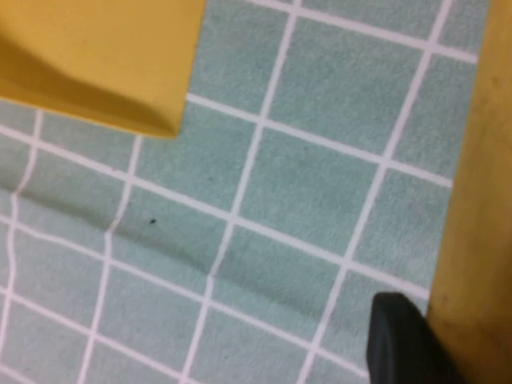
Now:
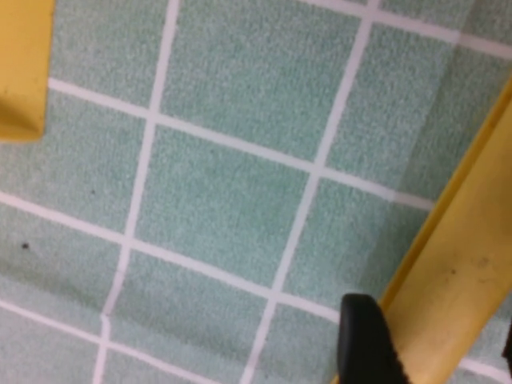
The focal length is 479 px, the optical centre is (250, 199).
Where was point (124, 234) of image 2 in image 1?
[230, 212]
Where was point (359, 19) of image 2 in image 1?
[422, 51]
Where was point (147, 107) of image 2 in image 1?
[258, 115]
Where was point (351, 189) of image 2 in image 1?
[411, 177]
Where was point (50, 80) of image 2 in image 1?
[188, 94]
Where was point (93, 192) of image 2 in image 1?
[210, 179]
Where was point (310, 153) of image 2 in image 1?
[381, 149]
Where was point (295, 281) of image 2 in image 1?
[363, 251]
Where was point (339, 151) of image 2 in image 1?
[403, 148]
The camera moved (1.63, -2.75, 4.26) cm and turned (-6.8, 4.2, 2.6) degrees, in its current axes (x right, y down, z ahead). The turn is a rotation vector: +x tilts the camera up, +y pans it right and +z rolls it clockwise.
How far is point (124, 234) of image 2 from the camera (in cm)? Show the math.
Same point in image 1: (230, 212)
Lens distortion: small
Corrected for the turn = (230, 212) rotated by (6.8, -4.2, -2.6) degrees = (194, 157)
Shift in y = 157 − 234 = -77 px
Pixels from centre = 157 − 199 = -42 px
Depth = (focal length × move down − pixels from centre × move ahead) ÷ shift = (479 × (-2.75) − (-42) × 4.26) ÷ (-77) = (-1317.25 − (-178.92)) ÷ (-77) = -1138.33 ÷ (-77) = 14.8 cm
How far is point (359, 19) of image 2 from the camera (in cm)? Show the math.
Same point in image 1: (422, 51)
Lens distortion: small
Corrected for the turn = (422, 51) rotated by (6.8, -4.2, -2.6) degrees = (382, -17)
Shift in y = -17 − 19 = -36 px
Pixels from centre = -17 − 199 = -216 px
Depth = (focal length × move down − pixels from centre × move ahead) ÷ shift = (479 × (-2.75) − (-216) × 4.26) ÷ (-36) = (-1317.25 − (-920.16)) ÷ (-36) = -397.09 ÷ (-36) = 11.0 cm
